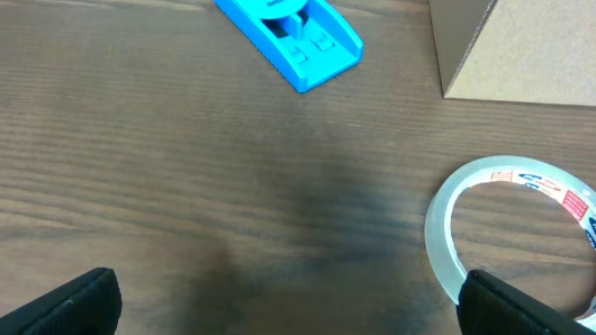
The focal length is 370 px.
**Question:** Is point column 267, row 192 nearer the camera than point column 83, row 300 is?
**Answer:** No

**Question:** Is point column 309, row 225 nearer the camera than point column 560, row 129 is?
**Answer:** Yes

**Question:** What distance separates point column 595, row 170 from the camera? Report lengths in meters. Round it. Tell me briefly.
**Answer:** Depth: 0.21 metres.

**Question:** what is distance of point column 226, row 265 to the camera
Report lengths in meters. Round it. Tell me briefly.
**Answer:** 0.18 metres from the camera.

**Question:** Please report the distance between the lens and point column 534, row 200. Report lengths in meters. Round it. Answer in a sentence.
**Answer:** Its depth is about 0.20 metres.

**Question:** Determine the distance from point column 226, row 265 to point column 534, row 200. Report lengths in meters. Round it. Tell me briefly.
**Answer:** About 0.17 metres.

